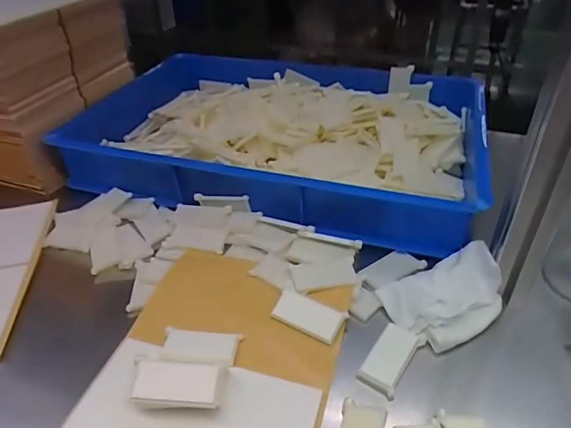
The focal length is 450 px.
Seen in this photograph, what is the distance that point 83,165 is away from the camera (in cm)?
65.6

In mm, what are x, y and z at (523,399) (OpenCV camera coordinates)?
(266, 208, 501)

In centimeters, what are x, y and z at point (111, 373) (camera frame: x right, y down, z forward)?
(-16.4, 15.0, 42.2)

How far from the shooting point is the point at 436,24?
2.213 m

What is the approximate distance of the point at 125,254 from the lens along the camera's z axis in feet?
1.810

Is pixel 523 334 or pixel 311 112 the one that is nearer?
pixel 523 334

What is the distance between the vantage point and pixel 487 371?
0.518 metres

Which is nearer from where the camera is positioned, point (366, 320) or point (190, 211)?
point (366, 320)

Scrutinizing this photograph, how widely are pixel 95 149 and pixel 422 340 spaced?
1.604 ft

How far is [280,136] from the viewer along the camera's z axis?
0.662 m

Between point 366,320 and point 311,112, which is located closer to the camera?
point 366,320

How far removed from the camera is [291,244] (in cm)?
54.9

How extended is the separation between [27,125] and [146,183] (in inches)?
7.80

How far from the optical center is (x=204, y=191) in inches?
23.67

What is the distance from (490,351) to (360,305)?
0.167 m

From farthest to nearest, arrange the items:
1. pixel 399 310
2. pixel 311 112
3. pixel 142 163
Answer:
pixel 311 112 > pixel 142 163 > pixel 399 310

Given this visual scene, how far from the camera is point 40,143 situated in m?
0.660

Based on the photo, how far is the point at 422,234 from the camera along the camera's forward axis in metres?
0.557

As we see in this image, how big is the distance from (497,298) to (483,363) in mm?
100

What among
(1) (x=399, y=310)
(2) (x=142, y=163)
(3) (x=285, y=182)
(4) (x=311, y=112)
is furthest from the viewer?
(4) (x=311, y=112)

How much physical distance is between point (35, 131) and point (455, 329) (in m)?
0.621

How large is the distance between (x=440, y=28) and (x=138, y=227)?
2159 millimetres

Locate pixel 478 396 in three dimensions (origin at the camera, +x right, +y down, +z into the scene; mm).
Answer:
(226, 213, 522)
